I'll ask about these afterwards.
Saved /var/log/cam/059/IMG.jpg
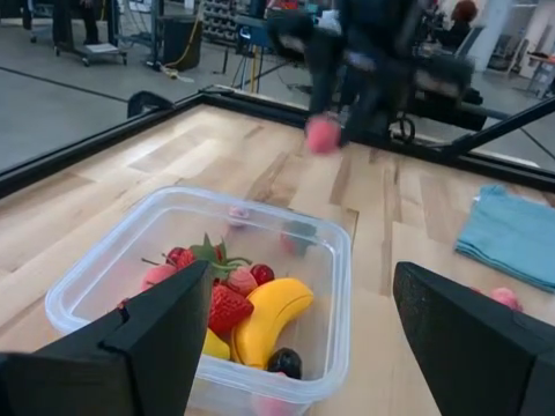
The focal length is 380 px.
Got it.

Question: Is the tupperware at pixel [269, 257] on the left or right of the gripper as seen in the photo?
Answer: left

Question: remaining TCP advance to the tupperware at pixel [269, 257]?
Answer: around 0.240 metres

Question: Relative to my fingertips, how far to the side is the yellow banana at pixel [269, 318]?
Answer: left 0.011 metres

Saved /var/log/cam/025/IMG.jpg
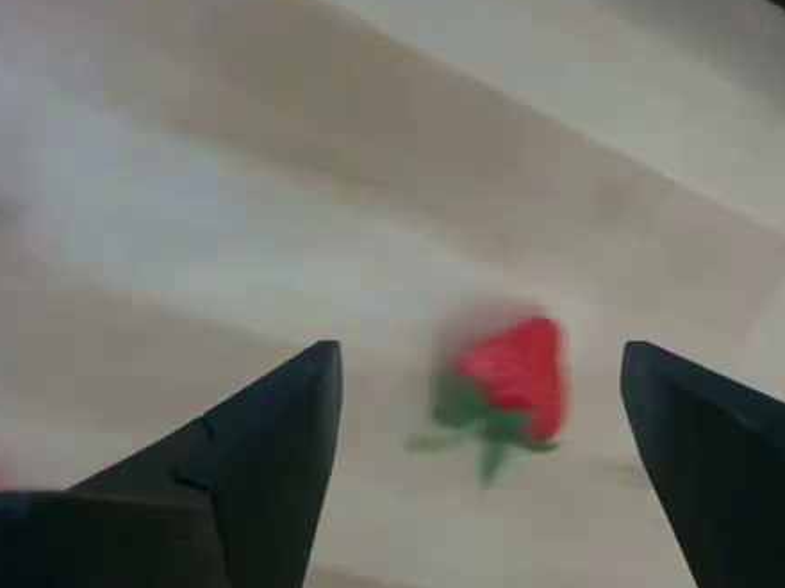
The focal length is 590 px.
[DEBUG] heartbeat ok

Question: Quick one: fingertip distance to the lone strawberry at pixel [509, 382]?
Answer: around 0.051 metres

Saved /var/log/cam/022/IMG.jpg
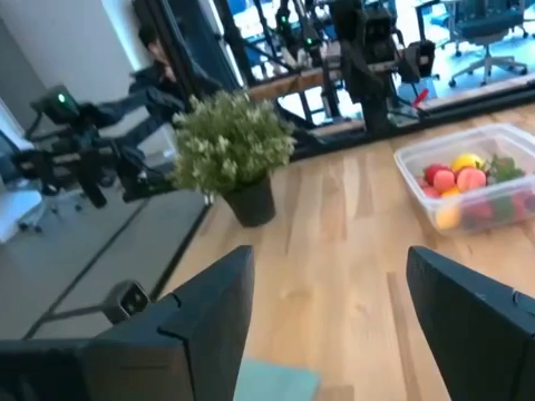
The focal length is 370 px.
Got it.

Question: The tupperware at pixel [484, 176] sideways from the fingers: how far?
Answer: right 0.206 metres

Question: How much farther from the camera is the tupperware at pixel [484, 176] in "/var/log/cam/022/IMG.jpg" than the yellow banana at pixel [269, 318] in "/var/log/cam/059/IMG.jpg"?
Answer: 0.150 metres

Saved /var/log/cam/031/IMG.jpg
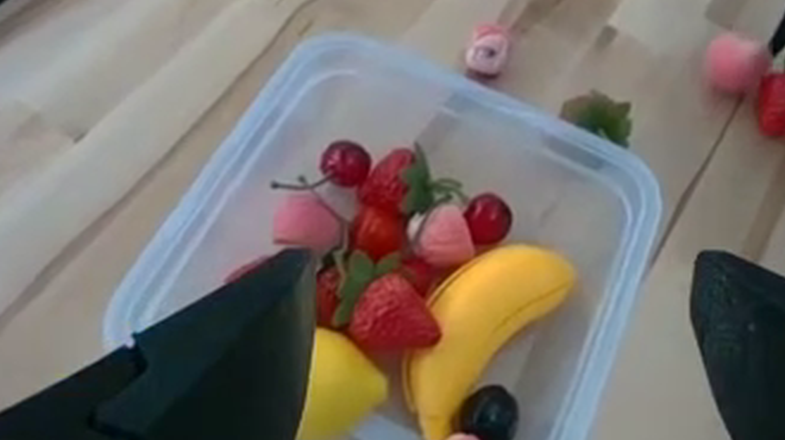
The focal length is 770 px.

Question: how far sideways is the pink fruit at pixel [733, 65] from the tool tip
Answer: right 0.170 metres

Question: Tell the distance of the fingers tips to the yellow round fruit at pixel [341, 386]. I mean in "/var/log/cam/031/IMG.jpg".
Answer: around 0.231 metres

